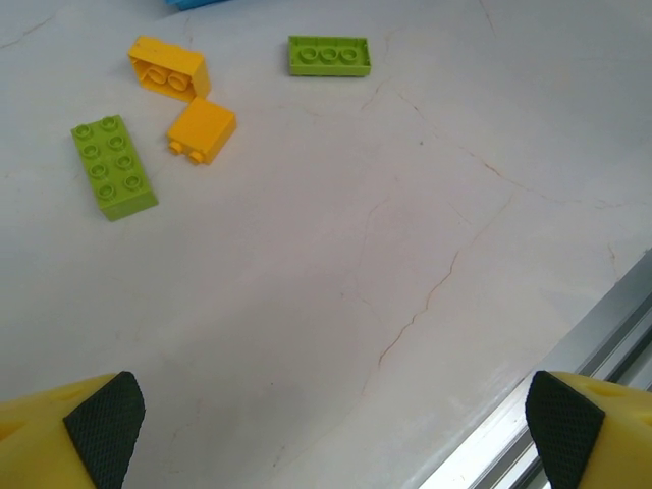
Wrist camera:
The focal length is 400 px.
Prompt: Is there more horizontal room between the yellow brick @ <170, 70> and the right edge of the photo than between it and the left edge?
A: yes
B: no
Response: A

Prompt: If the left and right halves of the photo were swapped, would the green lego @ <118, 180> end up in the left half?
A: yes
B: no
Response: B

Prompt: Pulling the yellow brick @ <170, 70> toward the side edge of the photo it's closest to: right or left?
A: left
B: right
Response: A

